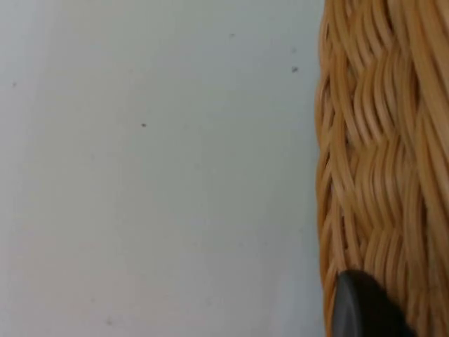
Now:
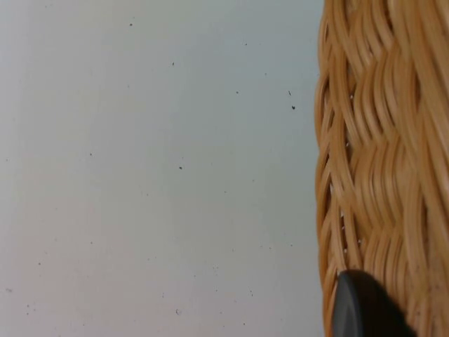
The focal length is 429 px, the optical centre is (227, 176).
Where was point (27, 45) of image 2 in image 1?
out of view
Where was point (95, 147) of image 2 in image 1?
[34, 83]
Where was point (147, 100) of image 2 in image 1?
[119, 30]
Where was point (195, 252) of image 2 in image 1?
[163, 249]
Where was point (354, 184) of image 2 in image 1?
moved
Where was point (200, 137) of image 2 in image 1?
[186, 94]
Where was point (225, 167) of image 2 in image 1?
[214, 139]
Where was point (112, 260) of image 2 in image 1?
[44, 252]
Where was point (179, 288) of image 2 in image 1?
[136, 297]
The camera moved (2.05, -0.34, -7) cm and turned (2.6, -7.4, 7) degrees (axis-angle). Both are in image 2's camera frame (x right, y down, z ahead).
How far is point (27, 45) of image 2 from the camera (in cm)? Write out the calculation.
Same point in image 1: out of view, so can't triangulate
Depth ~ 24.3 cm
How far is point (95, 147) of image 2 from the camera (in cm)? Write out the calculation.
Same point in image 1: (34, 83)
Lens distortion: small
With the camera's turn undone = (34, 83) rotated by (-2.6, 7.4, -7) degrees = (90, 127)
Shift in y = 127 - 147 = -20 px
Pixels from centre = 127 - 176 = -49 px
Depth = (focal length * move down - pixels from centre * move ahead) / shift = (429 * (-0.34) - (-49) * (-7)) / (-20) = (-145.86 - 343) / (-20) = -488.86 / (-20) = 24.4 cm
